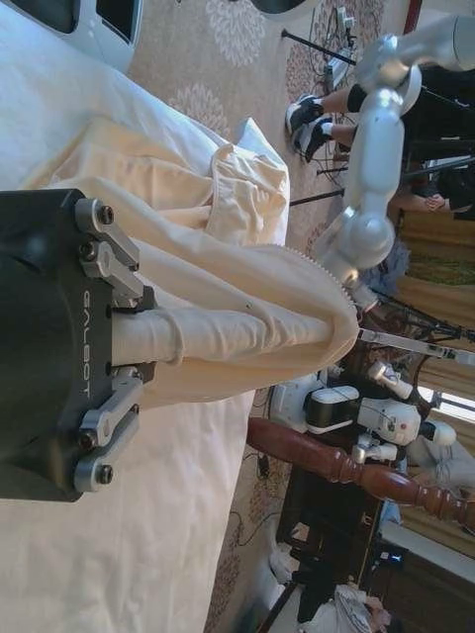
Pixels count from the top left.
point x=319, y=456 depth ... 1.02 m
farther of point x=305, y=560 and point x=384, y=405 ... point x=305, y=560
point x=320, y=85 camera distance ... 2.19 m
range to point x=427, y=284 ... 4.21 m
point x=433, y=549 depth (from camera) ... 4.14 m
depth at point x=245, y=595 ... 3.15 m
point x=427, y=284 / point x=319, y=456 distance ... 3.76 m
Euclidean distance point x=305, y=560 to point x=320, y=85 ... 3.80 m
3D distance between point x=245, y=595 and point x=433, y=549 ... 2.30 m
